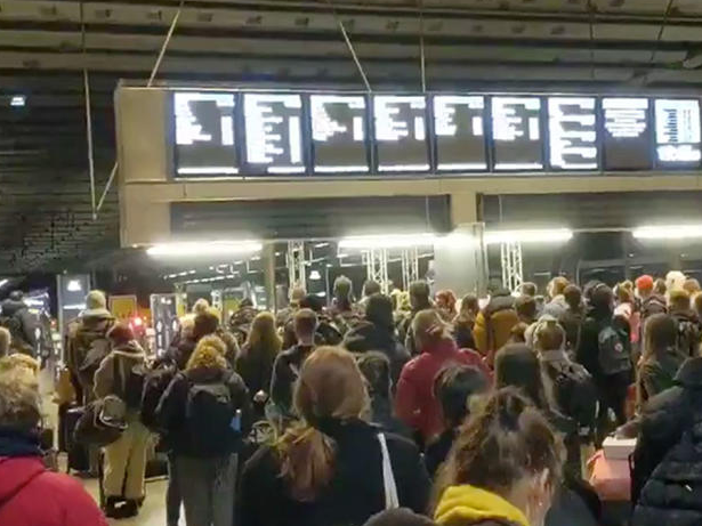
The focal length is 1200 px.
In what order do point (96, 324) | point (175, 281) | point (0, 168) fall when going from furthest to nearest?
1. point (175, 281)
2. point (0, 168)
3. point (96, 324)

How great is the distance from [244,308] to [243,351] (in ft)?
15.3

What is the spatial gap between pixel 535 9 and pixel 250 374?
12.8 ft

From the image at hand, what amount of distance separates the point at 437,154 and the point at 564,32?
4.19m

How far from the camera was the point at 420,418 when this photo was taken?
20.5ft

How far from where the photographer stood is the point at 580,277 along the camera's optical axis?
25.0 metres

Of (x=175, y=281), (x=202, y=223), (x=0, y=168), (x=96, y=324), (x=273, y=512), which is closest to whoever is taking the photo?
(x=273, y=512)

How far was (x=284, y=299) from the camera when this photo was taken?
55.8ft

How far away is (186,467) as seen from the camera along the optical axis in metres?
6.81

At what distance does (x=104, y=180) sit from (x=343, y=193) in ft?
35.1

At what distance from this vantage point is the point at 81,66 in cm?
1052

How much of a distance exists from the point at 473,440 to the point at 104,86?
9372 mm

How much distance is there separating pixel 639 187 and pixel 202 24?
390 centimetres

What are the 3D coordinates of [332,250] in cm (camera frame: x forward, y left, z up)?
(1630, 24, 17)

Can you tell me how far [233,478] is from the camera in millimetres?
7047

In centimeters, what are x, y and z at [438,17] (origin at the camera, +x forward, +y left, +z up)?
(998, -73, 204)

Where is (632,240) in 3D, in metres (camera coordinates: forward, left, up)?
(24.35, -5.76, 0.47)

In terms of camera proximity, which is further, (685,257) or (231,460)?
(685,257)

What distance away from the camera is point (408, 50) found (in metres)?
11.1

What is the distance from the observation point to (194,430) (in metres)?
6.63

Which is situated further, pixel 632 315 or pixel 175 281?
pixel 175 281

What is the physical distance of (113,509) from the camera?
30.4 feet
